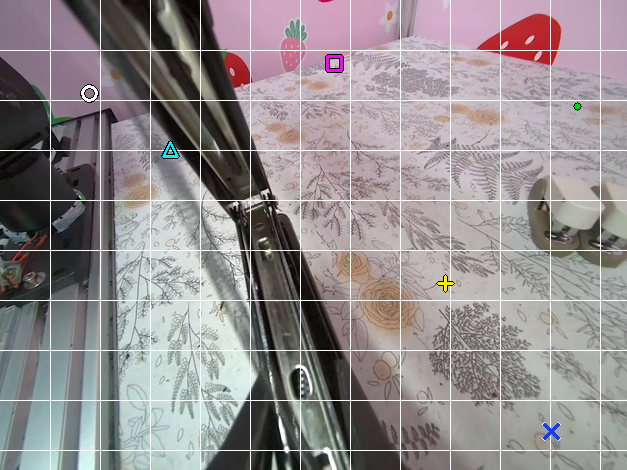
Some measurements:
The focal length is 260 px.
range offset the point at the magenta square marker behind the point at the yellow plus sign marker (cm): 37
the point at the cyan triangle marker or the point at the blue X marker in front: point at the blue X marker
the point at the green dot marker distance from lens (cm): 36
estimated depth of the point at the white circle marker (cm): 46
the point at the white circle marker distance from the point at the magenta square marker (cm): 48
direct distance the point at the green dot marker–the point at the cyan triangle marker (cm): 56
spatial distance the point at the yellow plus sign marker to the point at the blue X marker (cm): 9
